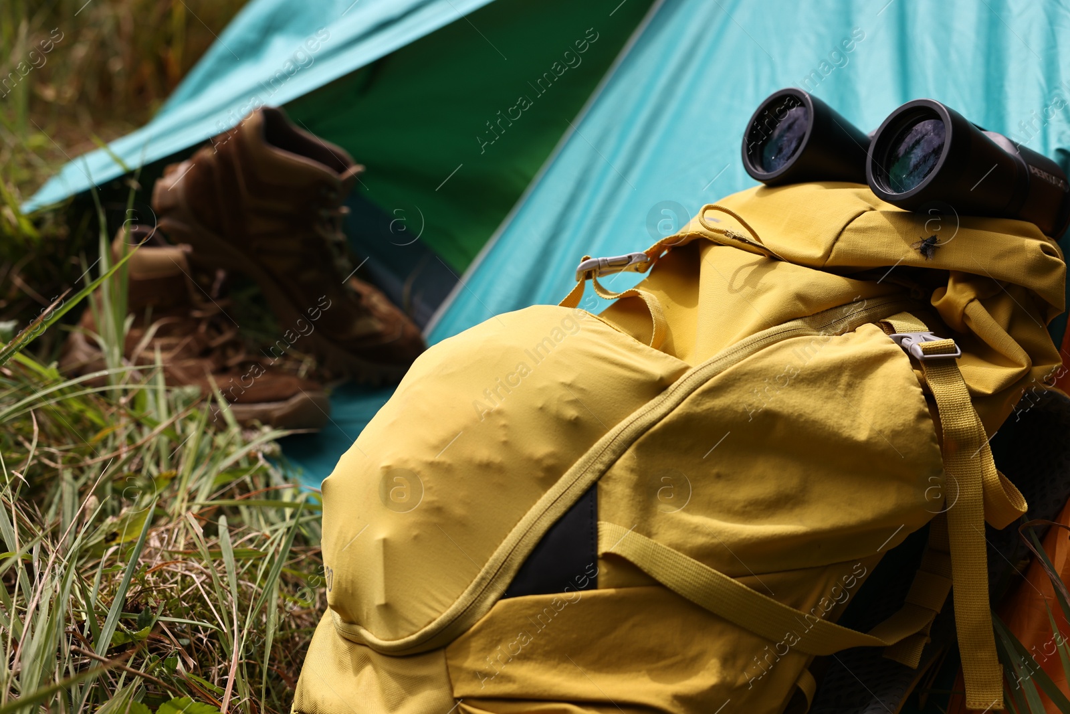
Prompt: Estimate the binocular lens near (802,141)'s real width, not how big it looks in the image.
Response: 4.9 cm

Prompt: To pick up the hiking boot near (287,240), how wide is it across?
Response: 12.8 cm

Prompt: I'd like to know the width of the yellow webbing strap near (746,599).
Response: 1.7 cm

